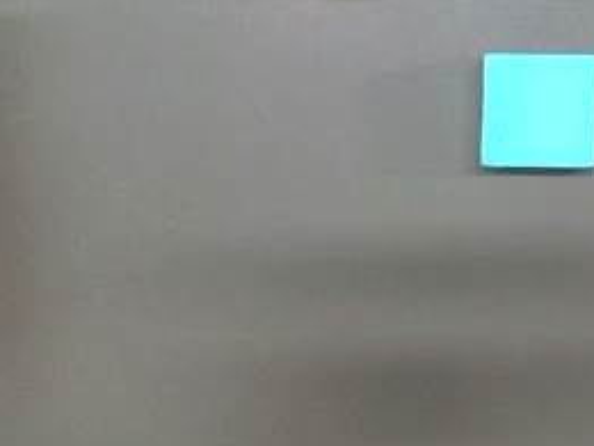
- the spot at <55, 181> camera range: 56.9 cm.
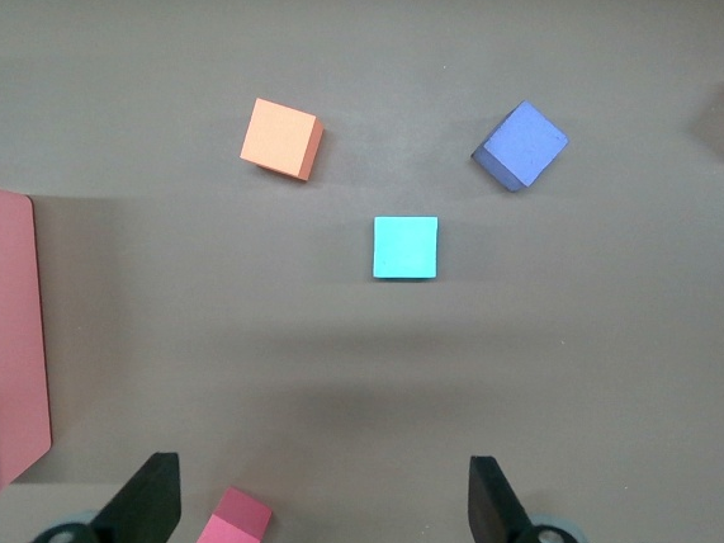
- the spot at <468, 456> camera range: 55.5 cm.
